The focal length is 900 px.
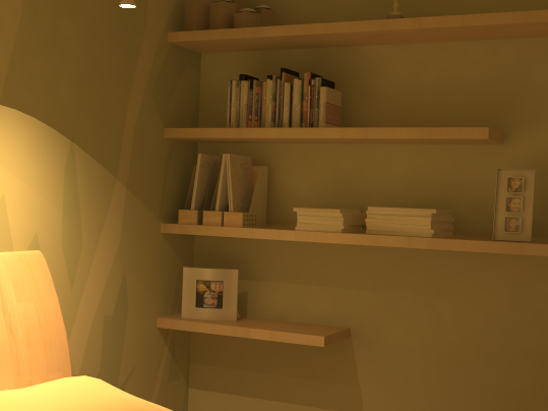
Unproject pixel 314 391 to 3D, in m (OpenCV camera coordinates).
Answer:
(0.17, 0.78, 3.81)

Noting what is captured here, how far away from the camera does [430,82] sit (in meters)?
3.63

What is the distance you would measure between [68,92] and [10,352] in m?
0.98

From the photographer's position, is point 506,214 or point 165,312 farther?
point 165,312

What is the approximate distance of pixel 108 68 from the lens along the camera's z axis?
3.38 metres

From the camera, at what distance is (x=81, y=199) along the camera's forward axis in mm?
3257

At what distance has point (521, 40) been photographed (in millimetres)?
3489

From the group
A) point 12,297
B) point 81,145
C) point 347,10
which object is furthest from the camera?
point 347,10

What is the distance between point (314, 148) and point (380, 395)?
1.05 m

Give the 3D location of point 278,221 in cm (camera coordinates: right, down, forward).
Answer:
(2, 7, 388)

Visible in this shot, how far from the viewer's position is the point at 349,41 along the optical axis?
143 inches

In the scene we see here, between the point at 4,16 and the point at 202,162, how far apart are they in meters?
1.17

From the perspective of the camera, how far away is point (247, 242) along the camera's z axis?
3.94m

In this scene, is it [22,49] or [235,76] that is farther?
[235,76]

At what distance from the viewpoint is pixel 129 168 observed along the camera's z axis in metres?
3.54

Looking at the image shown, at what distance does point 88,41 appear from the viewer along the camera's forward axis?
128 inches

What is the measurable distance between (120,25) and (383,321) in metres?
1.58

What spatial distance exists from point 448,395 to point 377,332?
37cm

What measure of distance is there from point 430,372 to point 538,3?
4.83 ft

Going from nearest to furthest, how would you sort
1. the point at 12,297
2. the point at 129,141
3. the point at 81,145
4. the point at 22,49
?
the point at 12,297
the point at 22,49
the point at 81,145
the point at 129,141

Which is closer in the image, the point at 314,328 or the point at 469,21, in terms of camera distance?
the point at 469,21

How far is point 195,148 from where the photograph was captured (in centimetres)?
403

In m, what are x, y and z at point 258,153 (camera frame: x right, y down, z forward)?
(-0.07, -0.23, 3.92)
